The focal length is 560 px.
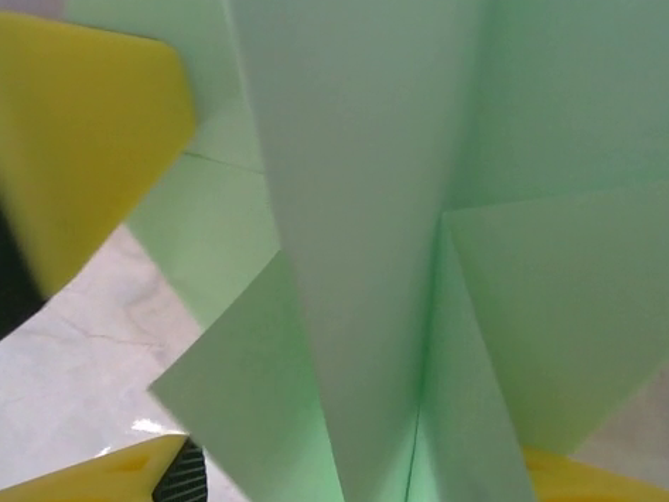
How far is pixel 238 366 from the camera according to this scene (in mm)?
90

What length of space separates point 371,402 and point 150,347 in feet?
0.211

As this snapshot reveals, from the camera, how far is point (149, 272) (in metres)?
0.124

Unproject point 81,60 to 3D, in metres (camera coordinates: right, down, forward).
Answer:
(-0.032, -0.024, 0.069)

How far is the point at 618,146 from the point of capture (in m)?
0.080

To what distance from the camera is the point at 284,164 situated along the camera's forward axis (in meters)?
0.081

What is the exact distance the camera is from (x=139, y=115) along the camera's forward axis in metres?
0.080

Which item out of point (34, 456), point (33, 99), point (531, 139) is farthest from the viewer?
point (34, 456)

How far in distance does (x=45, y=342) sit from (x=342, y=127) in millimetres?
114

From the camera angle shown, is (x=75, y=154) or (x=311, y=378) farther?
(x=311, y=378)

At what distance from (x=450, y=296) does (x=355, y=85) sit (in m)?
0.034

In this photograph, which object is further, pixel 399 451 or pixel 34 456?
pixel 34 456

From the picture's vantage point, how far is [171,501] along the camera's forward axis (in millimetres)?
75

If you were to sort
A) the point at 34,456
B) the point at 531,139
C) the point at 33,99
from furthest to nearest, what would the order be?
1. the point at 34,456
2. the point at 531,139
3. the point at 33,99

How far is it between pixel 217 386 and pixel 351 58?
0.055 m

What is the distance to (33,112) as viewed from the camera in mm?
63

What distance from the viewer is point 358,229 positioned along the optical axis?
82 millimetres

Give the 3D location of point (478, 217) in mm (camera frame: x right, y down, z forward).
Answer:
(22, -5, 87)

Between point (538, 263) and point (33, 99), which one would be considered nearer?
point (33, 99)

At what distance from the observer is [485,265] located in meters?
0.087

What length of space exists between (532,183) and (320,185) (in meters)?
0.033

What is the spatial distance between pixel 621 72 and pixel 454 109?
23 millimetres

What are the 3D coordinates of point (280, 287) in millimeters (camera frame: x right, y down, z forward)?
(-9, 6, 88)
